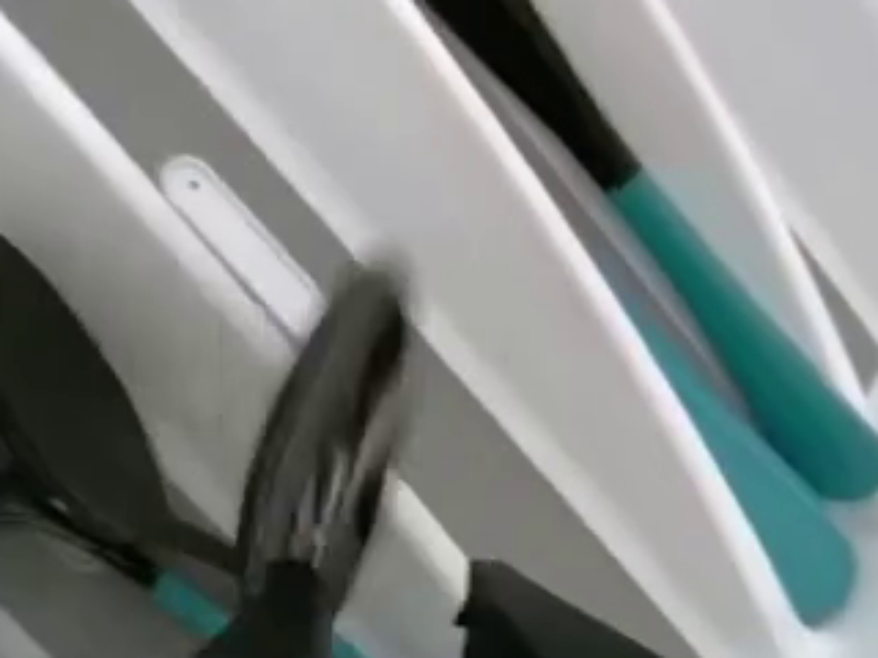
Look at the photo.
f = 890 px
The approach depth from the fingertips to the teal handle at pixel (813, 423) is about 108 mm.
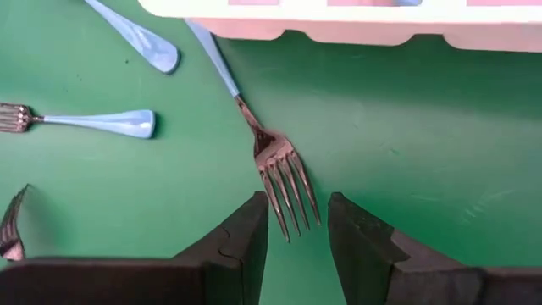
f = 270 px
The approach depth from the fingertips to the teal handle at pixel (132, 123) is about 71 mm.
